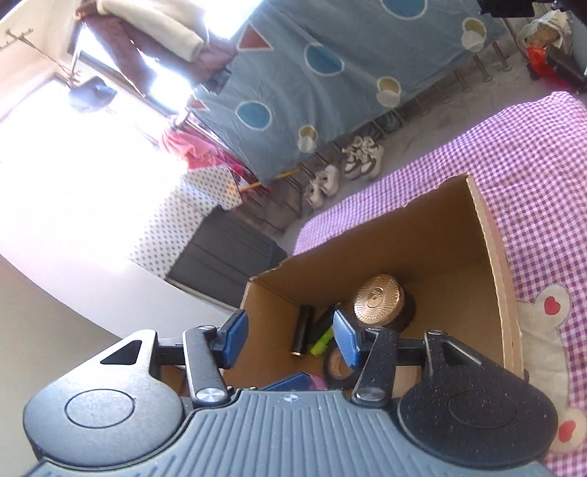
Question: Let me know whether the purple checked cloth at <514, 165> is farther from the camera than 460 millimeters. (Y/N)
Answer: N

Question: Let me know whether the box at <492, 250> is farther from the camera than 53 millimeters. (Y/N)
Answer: Y

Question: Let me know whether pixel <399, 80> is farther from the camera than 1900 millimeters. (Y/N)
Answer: N

